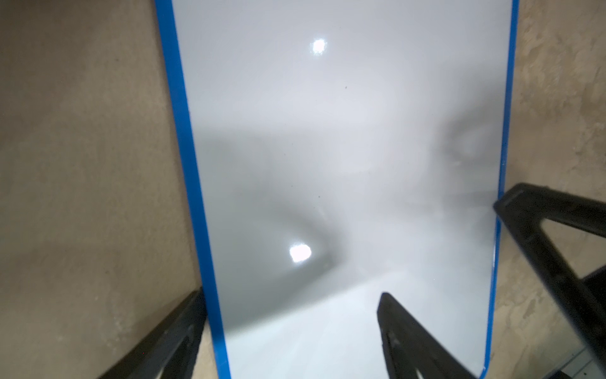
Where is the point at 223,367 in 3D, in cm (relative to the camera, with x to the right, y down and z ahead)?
(-3.4, 8.3, 10.3)

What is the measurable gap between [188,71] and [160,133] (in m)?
0.024

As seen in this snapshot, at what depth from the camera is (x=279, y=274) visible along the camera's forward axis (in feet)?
0.347

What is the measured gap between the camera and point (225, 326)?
100 millimetres

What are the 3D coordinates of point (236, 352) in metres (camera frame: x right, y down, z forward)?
(-0.028, 0.077, 0.104)

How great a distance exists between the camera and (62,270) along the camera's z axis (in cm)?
7.5

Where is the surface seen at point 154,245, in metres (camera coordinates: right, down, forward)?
(-0.055, 0.023, 0.085)

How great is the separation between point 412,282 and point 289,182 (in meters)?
0.108

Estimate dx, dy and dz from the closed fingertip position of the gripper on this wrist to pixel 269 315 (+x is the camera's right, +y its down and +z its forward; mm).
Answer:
(-12, 12, 12)

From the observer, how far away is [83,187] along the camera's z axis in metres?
0.075

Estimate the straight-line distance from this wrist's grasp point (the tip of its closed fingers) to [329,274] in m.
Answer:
0.028

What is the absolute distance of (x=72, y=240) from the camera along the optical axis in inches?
2.97

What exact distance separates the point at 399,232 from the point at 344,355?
0.254 ft

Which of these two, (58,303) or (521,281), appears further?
(521,281)

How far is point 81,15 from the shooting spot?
0.226ft

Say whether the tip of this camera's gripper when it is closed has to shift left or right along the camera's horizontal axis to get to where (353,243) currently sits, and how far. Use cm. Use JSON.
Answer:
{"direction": "right", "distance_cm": 3.3}

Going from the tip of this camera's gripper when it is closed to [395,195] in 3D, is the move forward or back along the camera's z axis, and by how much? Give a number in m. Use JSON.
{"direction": "forward", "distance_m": 0.025}

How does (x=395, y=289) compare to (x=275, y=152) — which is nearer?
(x=275, y=152)

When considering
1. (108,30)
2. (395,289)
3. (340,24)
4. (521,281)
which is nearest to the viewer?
(108,30)

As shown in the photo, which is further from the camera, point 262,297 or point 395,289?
point 395,289

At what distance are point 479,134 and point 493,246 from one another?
3.50 inches

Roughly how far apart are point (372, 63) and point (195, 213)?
10.4 centimetres

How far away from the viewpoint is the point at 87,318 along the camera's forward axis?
0.080 meters

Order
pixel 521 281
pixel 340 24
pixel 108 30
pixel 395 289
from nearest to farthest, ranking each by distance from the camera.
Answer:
pixel 108 30 < pixel 340 24 < pixel 395 289 < pixel 521 281

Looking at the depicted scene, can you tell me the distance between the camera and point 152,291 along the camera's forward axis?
86 mm

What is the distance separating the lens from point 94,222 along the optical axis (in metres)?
0.077

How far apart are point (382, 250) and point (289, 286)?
0.190 feet
